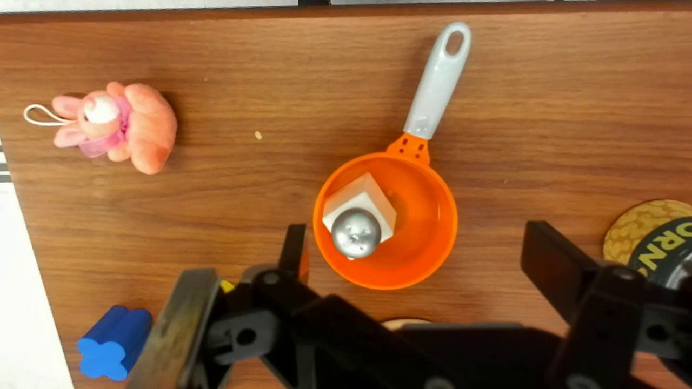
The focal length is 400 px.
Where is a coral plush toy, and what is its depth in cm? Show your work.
Location: (119, 123)
Edges: (90, 157), (112, 82)
Size in the image = √((112 - 90)² + (157 - 82)²) = 78 px
Real size ≈ 4.9 cm
Depth = focal length · real size / size in the image = 400 · 4.9 / 78 = 25.1 cm
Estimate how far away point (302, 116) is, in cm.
26.1
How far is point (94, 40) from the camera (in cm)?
25.3
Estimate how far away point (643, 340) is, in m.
0.109
